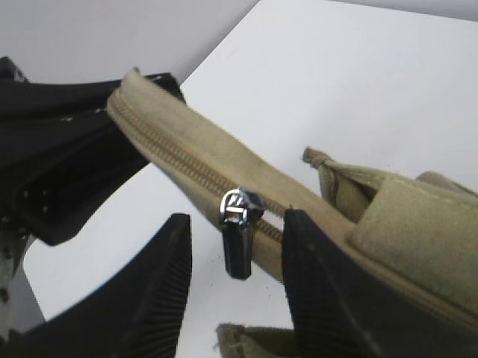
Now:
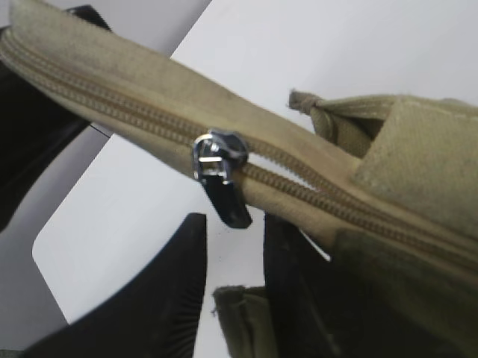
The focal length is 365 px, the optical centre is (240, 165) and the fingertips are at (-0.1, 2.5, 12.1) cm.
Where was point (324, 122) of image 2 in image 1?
[328, 178]
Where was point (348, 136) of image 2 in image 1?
[347, 192]
